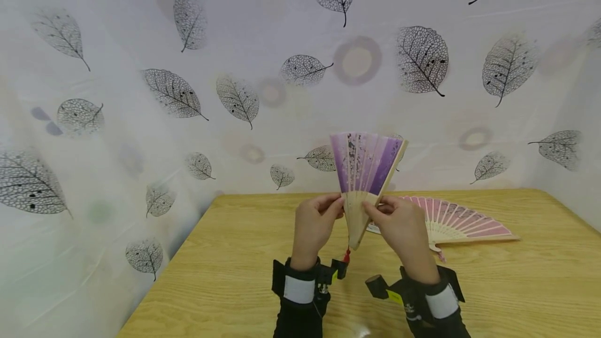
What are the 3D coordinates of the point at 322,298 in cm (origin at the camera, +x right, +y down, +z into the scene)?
(3.0, 20.2, 31.2)

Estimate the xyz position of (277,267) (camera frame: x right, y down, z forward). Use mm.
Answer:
(-34, 155, 317)

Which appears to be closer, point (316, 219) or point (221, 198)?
point (316, 219)

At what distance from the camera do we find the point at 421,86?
0.488 m

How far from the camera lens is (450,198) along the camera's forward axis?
0.632 m

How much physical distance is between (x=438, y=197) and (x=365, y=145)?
43.3 centimetres

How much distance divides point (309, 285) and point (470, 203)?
558 millimetres

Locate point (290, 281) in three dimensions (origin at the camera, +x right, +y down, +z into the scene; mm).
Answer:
(-14, 165, 292)

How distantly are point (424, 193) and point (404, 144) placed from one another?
0.398 metres

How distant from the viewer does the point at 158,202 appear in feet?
1.965

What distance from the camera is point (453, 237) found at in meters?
0.504

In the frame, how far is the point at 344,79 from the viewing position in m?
0.498

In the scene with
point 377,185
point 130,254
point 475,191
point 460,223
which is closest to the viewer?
point 377,185

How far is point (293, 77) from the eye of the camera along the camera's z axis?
1.660 ft

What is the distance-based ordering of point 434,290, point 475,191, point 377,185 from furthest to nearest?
1. point 475,191
2. point 377,185
3. point 434,290

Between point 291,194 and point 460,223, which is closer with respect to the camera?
point 460,223

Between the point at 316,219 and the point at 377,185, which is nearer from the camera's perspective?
the point at 316,219

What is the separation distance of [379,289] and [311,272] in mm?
102

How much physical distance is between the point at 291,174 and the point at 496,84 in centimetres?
54.2

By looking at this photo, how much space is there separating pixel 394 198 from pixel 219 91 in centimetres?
47.4

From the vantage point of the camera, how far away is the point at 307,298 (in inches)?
11.30

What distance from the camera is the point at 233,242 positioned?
592 mm

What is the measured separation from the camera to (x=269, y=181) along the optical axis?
2.382ft
